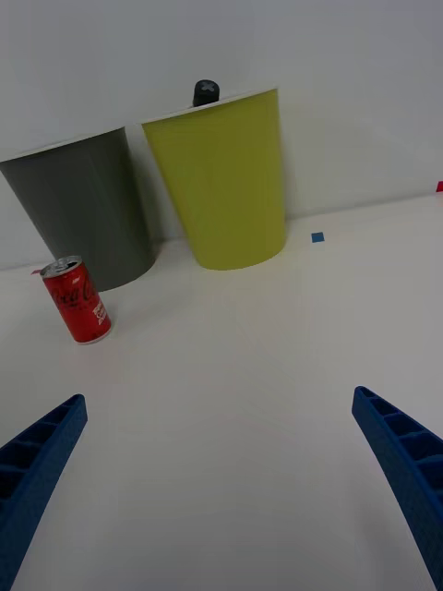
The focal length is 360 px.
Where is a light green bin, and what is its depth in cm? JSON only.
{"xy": [224, 180], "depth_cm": 48.0}
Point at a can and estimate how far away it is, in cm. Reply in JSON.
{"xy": [77, 300], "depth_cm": 43.8}
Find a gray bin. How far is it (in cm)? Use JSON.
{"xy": [86, 210], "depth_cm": 52.7}
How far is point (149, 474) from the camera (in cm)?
28.7
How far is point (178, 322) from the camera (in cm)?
46.7
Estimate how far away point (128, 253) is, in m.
0.591
